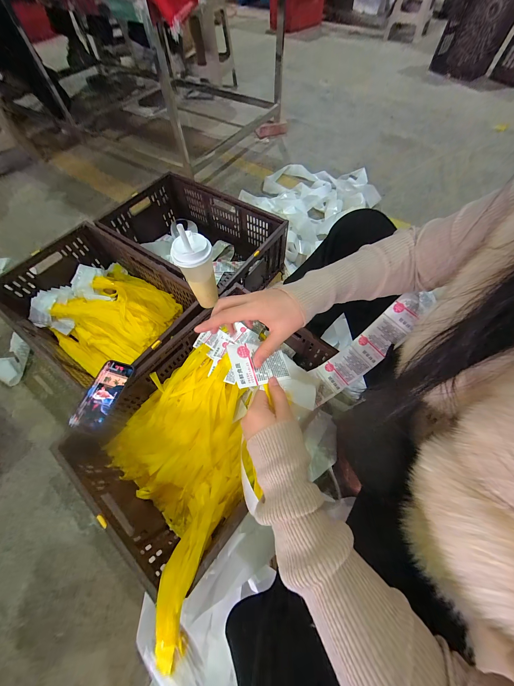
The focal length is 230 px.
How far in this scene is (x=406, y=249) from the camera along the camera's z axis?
1.032ft

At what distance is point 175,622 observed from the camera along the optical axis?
34.4cm

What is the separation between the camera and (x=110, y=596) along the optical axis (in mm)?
551

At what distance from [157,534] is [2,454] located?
58.2 cm

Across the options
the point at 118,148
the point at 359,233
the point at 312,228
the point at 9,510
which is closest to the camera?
the point at 359,233

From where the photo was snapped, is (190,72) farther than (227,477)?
Yes

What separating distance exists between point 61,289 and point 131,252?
0.346 m

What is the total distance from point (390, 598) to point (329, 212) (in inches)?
49.43

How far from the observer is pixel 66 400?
764mm

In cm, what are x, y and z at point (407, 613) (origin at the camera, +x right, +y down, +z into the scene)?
(12.2, 21.9, 18.2)

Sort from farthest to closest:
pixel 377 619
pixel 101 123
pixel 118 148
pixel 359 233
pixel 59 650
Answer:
pixel 101 123 → pixel 118 148 → pixel 59 650 → pixel 359 233 → pixel 377 619

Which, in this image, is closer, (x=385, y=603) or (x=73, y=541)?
(x=385, y=603)

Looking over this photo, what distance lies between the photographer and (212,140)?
5.336 feet

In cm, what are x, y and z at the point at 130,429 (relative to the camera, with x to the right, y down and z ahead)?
(-34.1, 23.4, 60.7)

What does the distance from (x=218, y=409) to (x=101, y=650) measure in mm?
591

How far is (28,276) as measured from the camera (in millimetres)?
767

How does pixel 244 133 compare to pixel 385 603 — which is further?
pixel 244 133

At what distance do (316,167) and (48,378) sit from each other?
1677mm

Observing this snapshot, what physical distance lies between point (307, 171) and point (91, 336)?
1.399m

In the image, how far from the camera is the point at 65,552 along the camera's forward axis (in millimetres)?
586

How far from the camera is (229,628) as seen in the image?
0.400 m

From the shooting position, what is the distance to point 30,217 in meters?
1.369

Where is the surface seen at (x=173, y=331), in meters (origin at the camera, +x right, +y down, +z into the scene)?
(-0.226, -0.031, 0.611)
